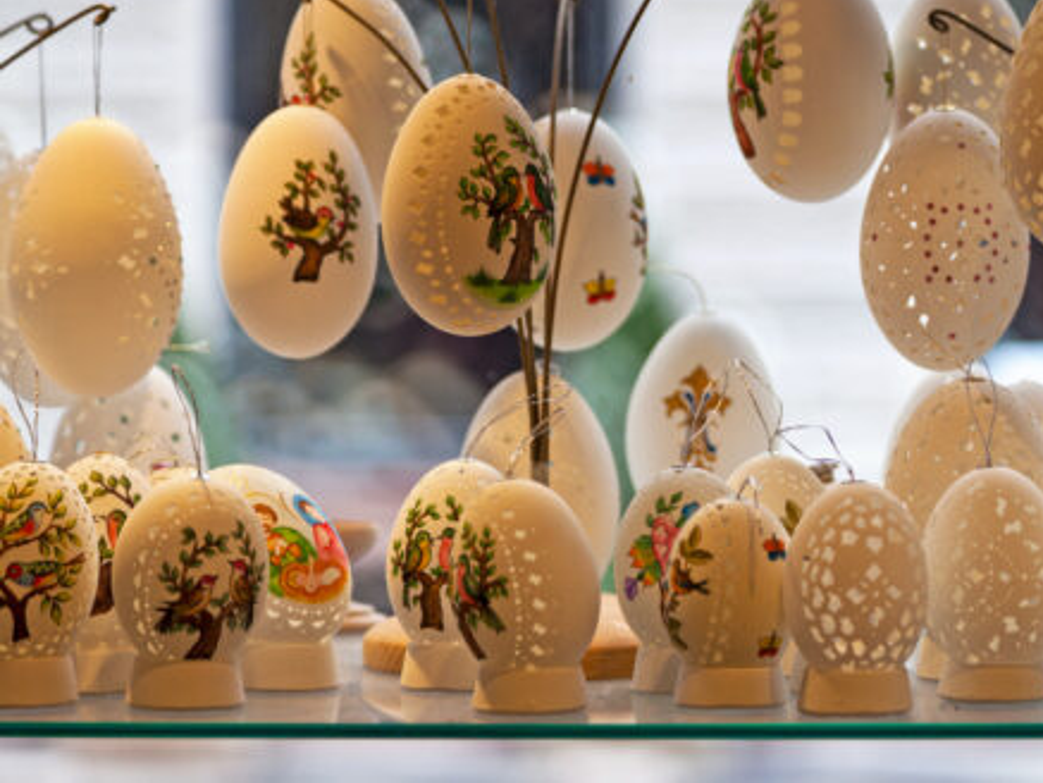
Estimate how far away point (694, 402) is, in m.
1.305
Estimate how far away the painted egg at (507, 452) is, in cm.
125.2
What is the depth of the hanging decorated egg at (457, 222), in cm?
116.0
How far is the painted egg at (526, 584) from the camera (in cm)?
114.4
